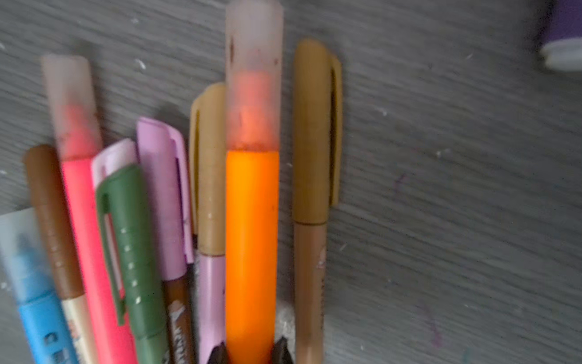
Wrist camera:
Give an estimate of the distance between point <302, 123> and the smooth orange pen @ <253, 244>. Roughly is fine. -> Approximately 4 cm.
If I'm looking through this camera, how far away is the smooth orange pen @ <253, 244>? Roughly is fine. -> Looks like 8 cm.
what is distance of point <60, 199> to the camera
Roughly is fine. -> Close to 11 cm.
